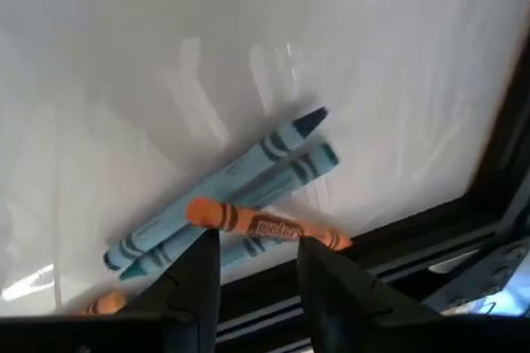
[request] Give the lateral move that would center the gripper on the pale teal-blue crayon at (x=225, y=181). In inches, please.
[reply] 0.4 in to the left
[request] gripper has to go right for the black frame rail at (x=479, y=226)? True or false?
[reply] true
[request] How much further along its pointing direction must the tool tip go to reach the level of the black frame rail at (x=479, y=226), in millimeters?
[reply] 45 mm
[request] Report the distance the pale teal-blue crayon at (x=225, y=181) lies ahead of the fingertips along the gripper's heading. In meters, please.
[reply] 0.012 m
